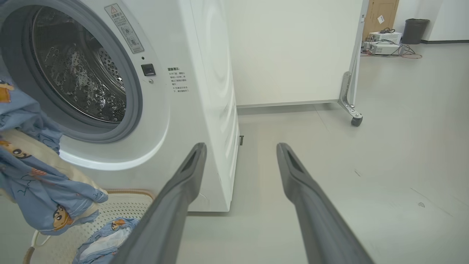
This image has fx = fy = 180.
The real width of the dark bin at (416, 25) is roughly 0.214 metres.
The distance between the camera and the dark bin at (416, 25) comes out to 1.960 metres.
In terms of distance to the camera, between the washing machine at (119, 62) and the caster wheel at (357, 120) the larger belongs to the caster wheel.
